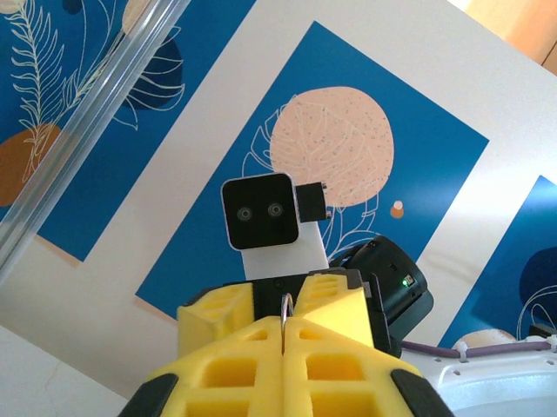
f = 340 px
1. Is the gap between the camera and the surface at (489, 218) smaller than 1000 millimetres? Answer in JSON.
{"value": true}
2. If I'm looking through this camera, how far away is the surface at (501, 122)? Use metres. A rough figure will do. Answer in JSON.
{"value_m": 0.67}
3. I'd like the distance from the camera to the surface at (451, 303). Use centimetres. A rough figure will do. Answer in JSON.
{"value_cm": 66}
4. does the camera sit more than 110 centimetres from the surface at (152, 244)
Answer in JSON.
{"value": false}
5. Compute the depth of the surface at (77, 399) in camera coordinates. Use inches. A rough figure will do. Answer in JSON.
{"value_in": 20}
